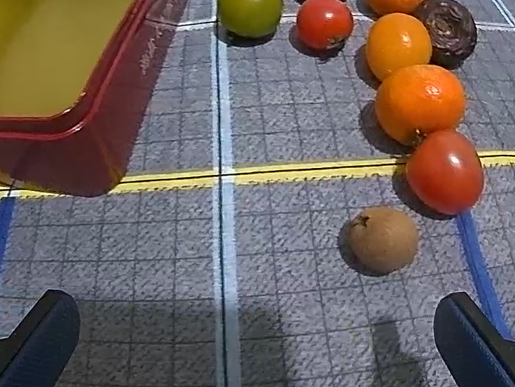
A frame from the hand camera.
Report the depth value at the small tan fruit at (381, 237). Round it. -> That's 6 in.
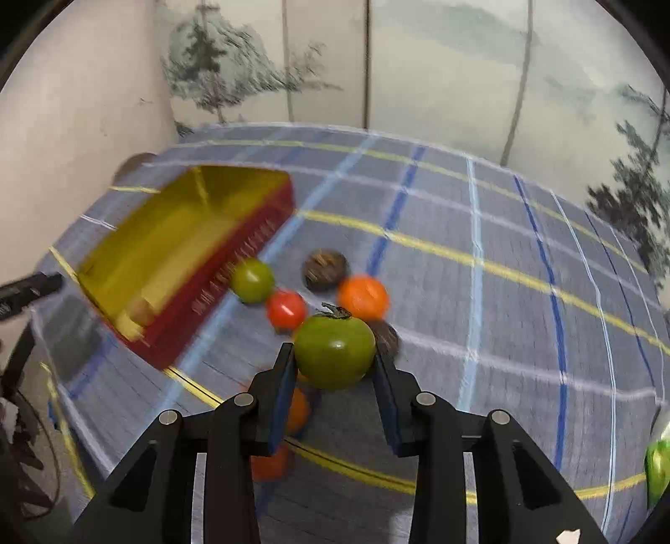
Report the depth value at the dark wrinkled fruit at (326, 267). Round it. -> That's 8 in.
